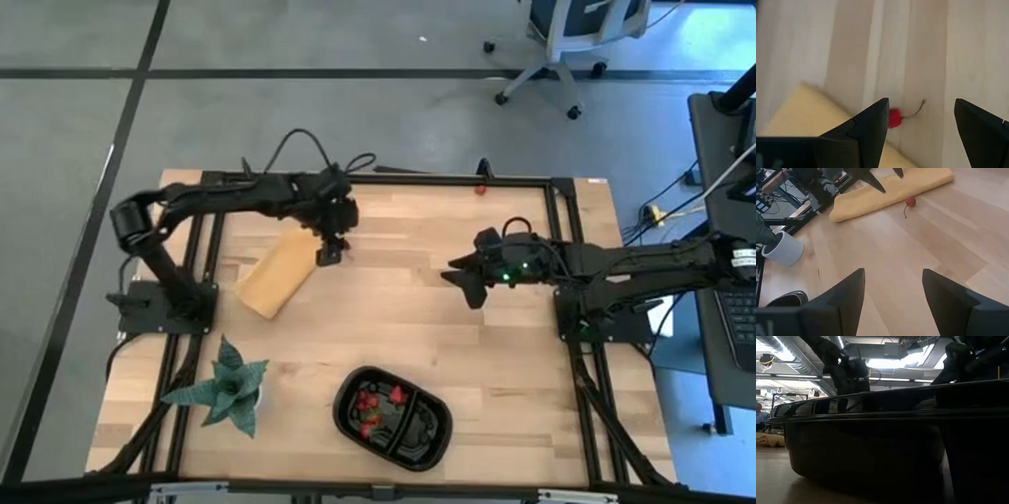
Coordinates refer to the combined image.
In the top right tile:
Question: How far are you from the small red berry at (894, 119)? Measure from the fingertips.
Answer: Approximately 8.4 cm.

